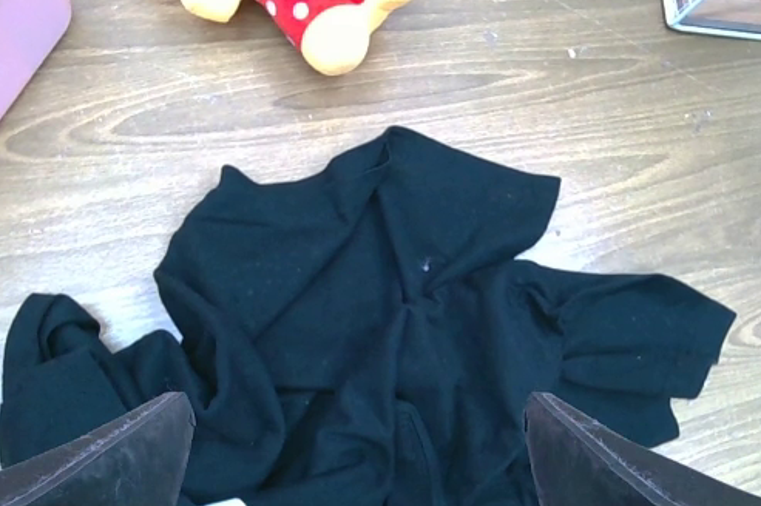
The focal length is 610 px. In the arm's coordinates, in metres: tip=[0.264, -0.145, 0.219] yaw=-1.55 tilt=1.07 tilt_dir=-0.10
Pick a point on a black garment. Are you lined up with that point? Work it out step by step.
Black garment: at (371, 338)
Going straight down, the gripper lands at: (300, 427)
Gap right in the picture ≈ 0.039 m
Gap up in the picture ≈ 0.049 m
Picture right, in the arm's axes = (cos(yaw), sin(yaw)) = (cos(-1.55), sin(-1.55)) = (0.021, -1.000)
Picture up, in the arm's axes = (-sin(yaw), cos(yaw)) = (1.000, 0.021)
Move = gap right · picture right + gap up · picture up = 0.039 · (0.021, -1.000) + 0.049 · (1.000, 0.021) = (0.050, -0.038) m
New position = tip + move = (0.264, -0.145) + (0.050, -0.038) = (0.314, -0.183) m
Length of the move = √(0.050² + (-0.038)²) = 0.063 m
Lined up (within 0.02 m)? 0.063 ≥ 0.02, so no
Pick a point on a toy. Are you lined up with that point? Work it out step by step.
Toy: at (326, 0)
Going straight down, the gripper lands at: (300, 427)
Gap right in the picture ≈ 0.007 m
Gap up in the picture ≈ 0.230 m
Picture right, in the arm's axes = (cos(yaw), sin(yaw)) = (cos(-1.55), sin(-1.55)) = (0.021, -1.000)
Picture up, in the arm's axes = (-sin(yaw), cos(yaw)) = (1.000, 0.021)
Move = gap right · picture right + gap up · picture up = 0.007 · (0.021, -1.000) + 0.230 · (1.000, 0.021) = (0.230, -0.002) m
New position = tip + move = (0.264, -0.145) + (0.230, -0.002) = (0.494, -0.147) m
Length of the move = √(0.230² + (-0.002)²) = 0.230 m
Lined up (within 0.02 m)? 0.230 ≥ 0.02, so no
